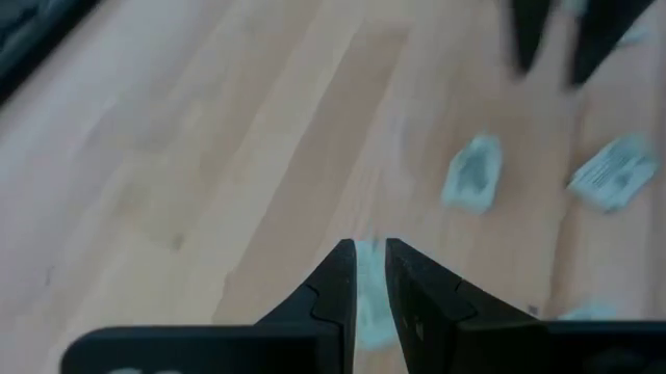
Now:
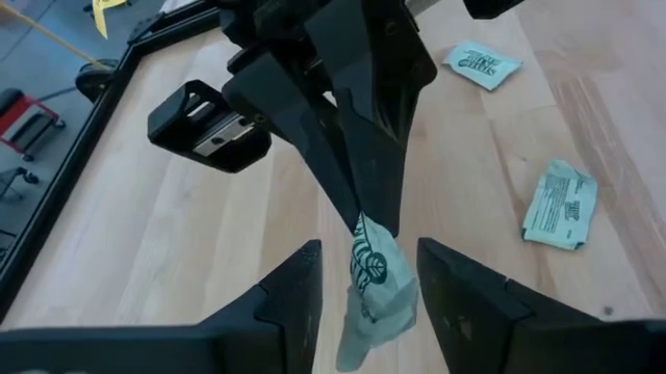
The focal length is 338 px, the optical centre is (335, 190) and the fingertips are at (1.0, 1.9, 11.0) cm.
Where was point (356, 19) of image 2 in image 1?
out of view
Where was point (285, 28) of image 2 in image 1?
out of view
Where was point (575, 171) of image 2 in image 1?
[642, 153]
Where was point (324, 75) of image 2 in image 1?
out of view
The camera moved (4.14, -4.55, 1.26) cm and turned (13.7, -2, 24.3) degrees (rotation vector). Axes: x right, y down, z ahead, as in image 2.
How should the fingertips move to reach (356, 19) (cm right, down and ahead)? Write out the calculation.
In image 1: out of view, so can't triangulate
Estimated depth ≈ 10.9 cm
Right of the camera = (x - centre x) · depth / focal length = (356 - 335) · 10.9 / 338 = 0.7 cm
Down from the camera = (y - centre y) · depth / focal length = (19 - 190) · 10.9 / 338 = -5.5 cm
From the fingertips = (right, down, depth) - fingertips = (0.7, -5.5, 10.9) - (1.0, 1.9, 11.0) = (-0.3, -7.4, -0.1) cm
Between the fingers? no
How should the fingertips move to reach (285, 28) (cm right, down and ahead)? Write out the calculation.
In image 1: out of view, so can't triangulate
Estimated depth ≈ 13.4 cm
Right of the camera = (x - centre x) · depth / focal length = (285 - 335) · 13.4 / 338 = -2.0 cm
Down from the camera = (y - centre y) · depth / focal length = (28 - 190) · 13.4 / 338 = -6.4 cm
From the fingertips = (right, down, depth) - fingertips = (-2.0, -6.4, 13.4) - (1.0, 1.9, 11.0) = (-3.0, -8.3, 2.4) cm
Between the fingers? no
